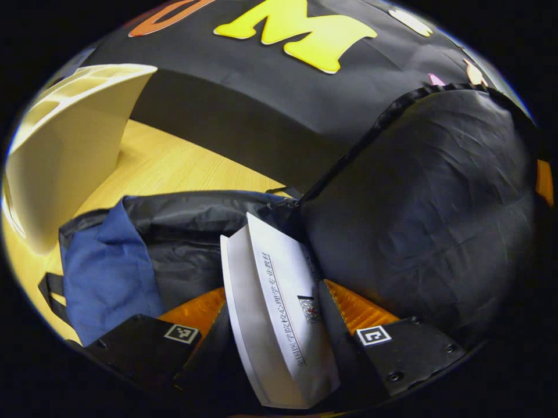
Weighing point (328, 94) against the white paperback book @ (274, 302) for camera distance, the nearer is the white paperback book @ (274, 302).
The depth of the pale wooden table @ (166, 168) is 28.7 centimeters.
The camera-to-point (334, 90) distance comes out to 32.9 centimeters.
